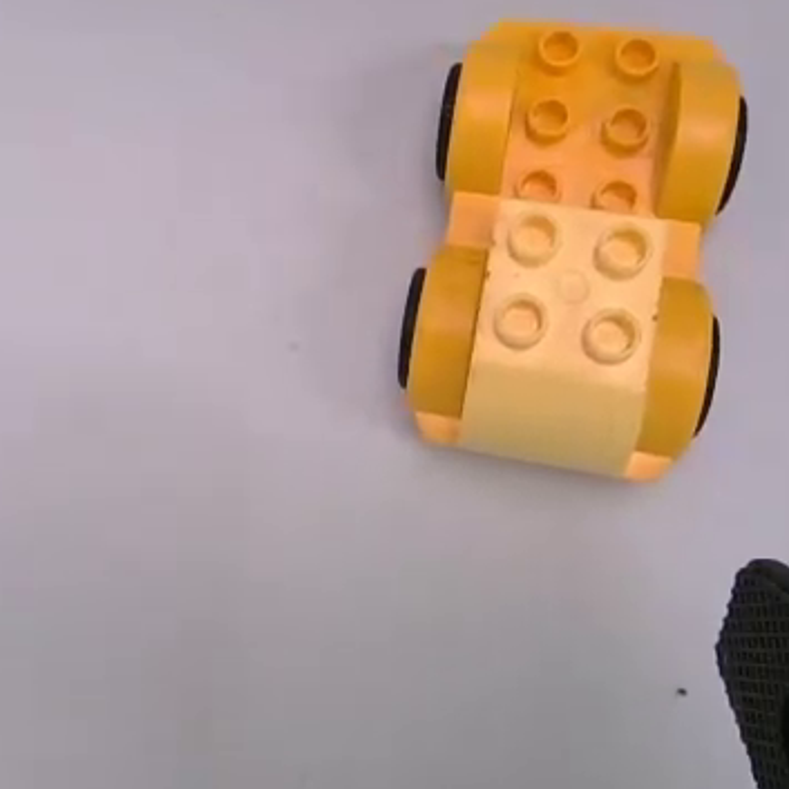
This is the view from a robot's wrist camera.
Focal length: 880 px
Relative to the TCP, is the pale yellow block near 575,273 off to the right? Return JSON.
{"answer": true}
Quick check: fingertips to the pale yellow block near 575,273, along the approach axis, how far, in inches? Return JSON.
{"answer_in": 2.9}
